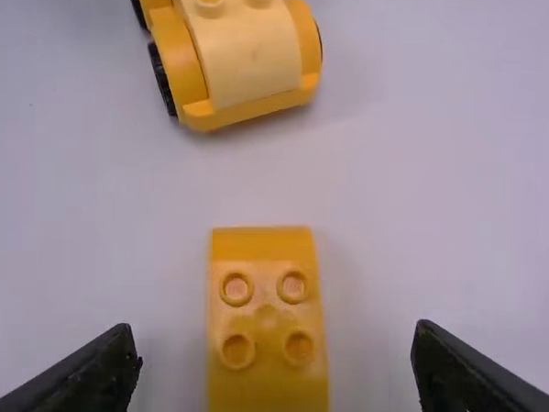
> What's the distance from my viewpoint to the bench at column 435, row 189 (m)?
0.140 m
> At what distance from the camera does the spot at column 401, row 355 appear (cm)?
11.6 cm
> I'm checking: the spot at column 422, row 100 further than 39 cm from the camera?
no
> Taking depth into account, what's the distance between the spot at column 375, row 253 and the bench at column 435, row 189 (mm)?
38 mm
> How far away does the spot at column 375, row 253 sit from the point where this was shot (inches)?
5.1 in
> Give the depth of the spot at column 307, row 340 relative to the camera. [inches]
3.6 in
